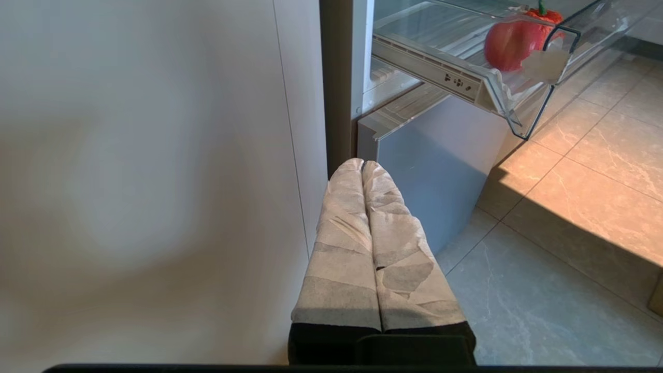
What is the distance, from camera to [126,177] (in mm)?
338

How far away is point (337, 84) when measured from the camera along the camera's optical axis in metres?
0.50

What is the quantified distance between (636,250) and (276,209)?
1417 mm

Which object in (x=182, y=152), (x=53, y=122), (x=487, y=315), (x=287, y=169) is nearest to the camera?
(x=53, y=122)

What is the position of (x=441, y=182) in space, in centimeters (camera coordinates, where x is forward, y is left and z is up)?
(81.2, -26.5, 2.1)

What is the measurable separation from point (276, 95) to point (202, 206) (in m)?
0.17

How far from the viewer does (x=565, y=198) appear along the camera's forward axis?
1.41 meters

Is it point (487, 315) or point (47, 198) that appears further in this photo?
point (487, 315)

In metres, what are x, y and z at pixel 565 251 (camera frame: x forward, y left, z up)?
(1.247, -0.877, -0.225)

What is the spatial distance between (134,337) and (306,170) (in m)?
0.35

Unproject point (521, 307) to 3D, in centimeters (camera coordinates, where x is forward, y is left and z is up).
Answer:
(111.5, -63.8, -39.0)

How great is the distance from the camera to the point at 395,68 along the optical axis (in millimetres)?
531

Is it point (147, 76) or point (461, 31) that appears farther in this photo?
point (461, 31)

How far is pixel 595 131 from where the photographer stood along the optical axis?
5.522ft

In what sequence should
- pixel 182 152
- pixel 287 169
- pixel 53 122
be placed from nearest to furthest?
pixel 53 122 < pixel 182 152 < pixel 287 169

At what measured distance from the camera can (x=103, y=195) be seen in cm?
33.1

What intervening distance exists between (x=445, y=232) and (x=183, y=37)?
1000mm

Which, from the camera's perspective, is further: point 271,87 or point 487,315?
point 487,315

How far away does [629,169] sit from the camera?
1.50 meters

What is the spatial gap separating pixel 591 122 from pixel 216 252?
201.6 centimetres

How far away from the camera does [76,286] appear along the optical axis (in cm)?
36.3

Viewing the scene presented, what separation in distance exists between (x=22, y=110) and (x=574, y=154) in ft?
6.33

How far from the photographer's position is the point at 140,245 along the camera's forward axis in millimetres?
394
